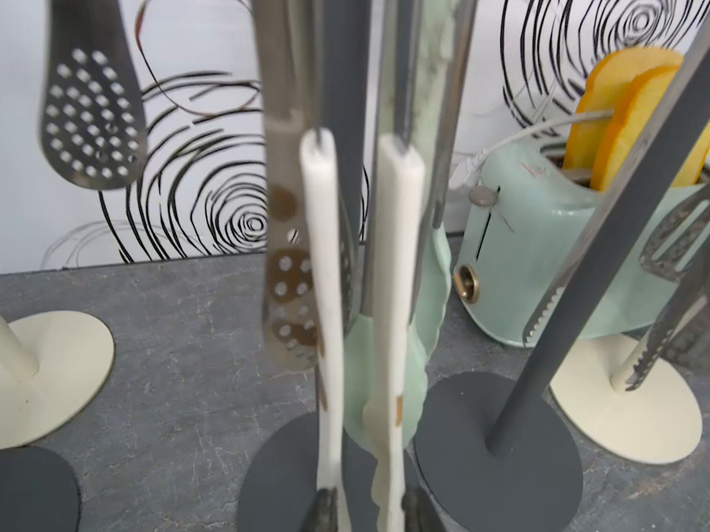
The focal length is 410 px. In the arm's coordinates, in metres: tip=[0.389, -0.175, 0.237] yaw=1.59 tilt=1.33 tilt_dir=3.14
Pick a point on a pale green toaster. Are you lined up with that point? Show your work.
Pale green toaster: pixel (539, 263)
Spot straight below the gripper: below the image
Gap right in the image ≈ 0.155 m
Gap up in the image ≈ 0.227 m
Image right, in the arm's axes = (cos(yaw), sin(yaw)) = (cos(1.59), sin(1.59)) = (-0.019, 1.000)
Image up, in the arm's axes = (-sin(yaw), cos(yaw)) = (-1.000, -0.019)
Move = gap right × image right + gap up × image up = 0.155 × (-0.019, 1.000) + 0.227 × (-1.000, -0.019) = (-0.230, 0.151) m
Target = tip + move = (0.389, -0.175) + (-0.230, 0.151) = (0.159, -0.024) m
Distance to move = √((-0.230)² + 0.151²) = 0.275 m
Lined up (within 0.02 m)? 0.275 ≥ 0.02, so no
